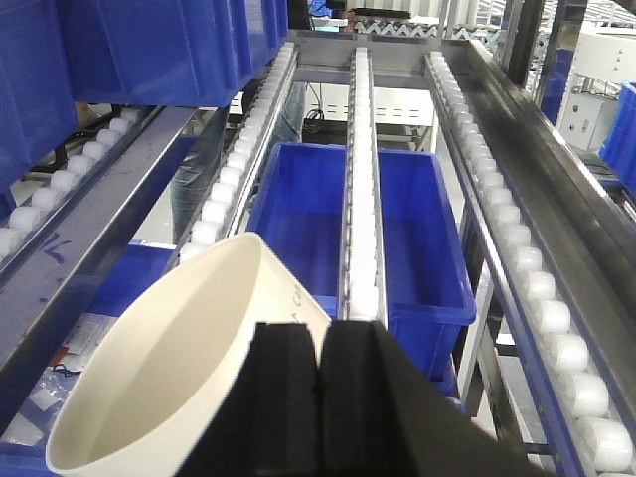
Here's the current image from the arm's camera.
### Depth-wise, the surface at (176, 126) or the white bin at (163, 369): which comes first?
white bin at (163, 369)

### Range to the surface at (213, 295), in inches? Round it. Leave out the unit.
12

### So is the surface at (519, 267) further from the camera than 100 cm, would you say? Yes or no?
no

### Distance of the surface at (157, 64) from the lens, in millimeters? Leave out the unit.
588

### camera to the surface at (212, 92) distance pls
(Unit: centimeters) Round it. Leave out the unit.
60

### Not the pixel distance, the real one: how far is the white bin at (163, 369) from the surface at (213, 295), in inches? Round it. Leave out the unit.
2

